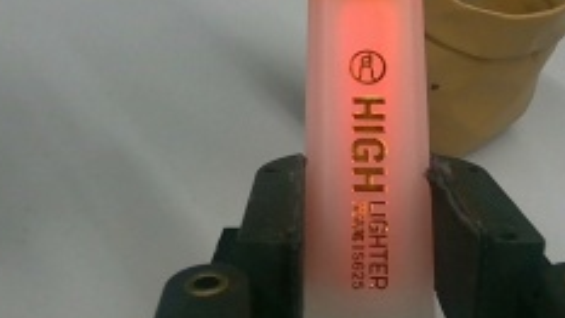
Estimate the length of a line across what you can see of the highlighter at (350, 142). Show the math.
Physical size ≈ 2.0 cm
Edges: (306, 142), (427, 142)
Size in the image = 427 − 306 = 121 px
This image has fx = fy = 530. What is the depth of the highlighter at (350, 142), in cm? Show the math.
Depth = focal length × physical size ÷ size in the image = 530 × 2.0 ÷ 121 = 8.8 cm
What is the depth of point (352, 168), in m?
0.083
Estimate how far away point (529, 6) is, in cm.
22.5
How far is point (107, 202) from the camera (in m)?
0.209
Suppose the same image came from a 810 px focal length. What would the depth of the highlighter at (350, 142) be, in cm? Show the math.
Depth = focal length × physical size ÷ size in the image = 810 × 2.0 ÷ 121 = 13.4 cm
